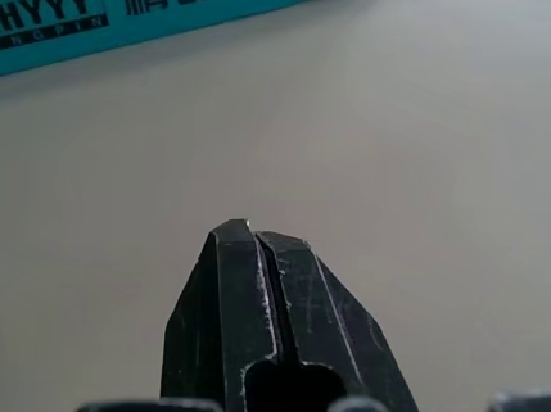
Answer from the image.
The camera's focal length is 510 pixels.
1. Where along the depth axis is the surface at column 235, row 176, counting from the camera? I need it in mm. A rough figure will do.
From the lens, the surface at column 235, row 176 is about 181 mm away.
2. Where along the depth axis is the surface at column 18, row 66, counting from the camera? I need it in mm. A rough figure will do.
From the lens, the surface at column 18, row 66 is about 229 mm away.
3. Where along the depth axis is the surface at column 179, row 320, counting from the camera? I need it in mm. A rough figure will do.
From the lens, the surface at column 179, row 320 is about 71 mm away.
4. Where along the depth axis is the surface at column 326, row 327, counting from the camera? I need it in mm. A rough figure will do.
From the lens, the surface at column 326, row 327 is about 68 mm away.
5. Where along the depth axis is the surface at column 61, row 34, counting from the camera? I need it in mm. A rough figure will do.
From the lens, the surface at column 61, row 34 is about 225 mm away.
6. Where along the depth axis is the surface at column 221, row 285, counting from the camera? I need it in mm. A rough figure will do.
From the lens, the surface at column 221, row 285 is about 72 mm away.
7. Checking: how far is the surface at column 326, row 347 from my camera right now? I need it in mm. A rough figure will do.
The camera sees the surface at column 326, row 347 at a depth of 65 mm.
